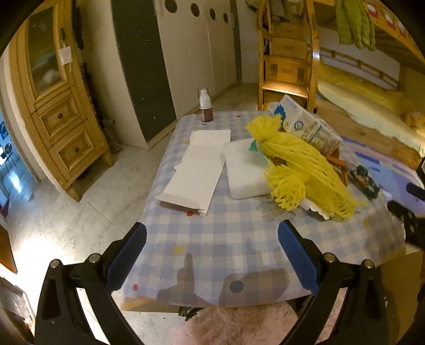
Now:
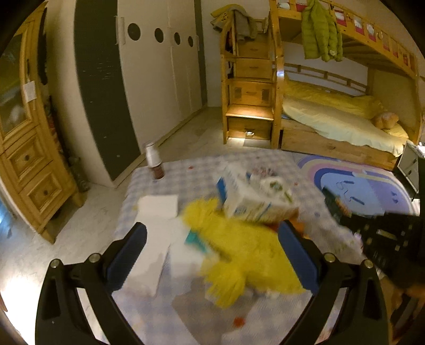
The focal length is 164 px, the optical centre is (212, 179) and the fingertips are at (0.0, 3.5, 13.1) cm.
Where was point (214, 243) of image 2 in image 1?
[276, 150]
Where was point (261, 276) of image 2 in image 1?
[320, 186]
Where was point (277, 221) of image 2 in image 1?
[324, 150]
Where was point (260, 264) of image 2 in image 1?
[320, 171]
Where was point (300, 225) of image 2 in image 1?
[341, 162]
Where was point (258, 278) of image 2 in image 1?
[316, 188]
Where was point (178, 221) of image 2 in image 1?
[234, 144]
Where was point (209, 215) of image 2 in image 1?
[273, 125]
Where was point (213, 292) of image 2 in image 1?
[277, 194]
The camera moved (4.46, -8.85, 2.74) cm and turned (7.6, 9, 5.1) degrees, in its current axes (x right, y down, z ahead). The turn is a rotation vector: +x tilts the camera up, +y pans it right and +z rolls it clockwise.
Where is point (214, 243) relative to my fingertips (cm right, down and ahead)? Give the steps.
Match in image 1: (276, 150)
Lens distortion: too large to triangulate
Depth ~ 17.6 cm
Right of the camera ~ 0.2 cm
Down from the camera ~ 7.3 cm
From the fingertips = (right, down, depth) - fingertips = (0.2, 7.3, 17.6) - (0.0, 3.5, 13.1) = (0.2, 3.8, 4.5) cm
Is that point where the fingertips would close? no
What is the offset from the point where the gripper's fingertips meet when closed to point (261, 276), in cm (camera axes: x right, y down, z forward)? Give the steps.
Match in image 1: (320, 186)
Lens distortion: too large to triangulate
Depth ~ 15.1 cm
Right of the camera ~ 5.4 cm
Down from the camera ~ 10.7 cm
From the fingertips = (right, down, depth) - fingertips = (5.4, 10.7, 15.1) - (0.0, 3.5, 13.1) = (5.4, 7.2, 2.0) cm
Is that point where the fingertips would close? no
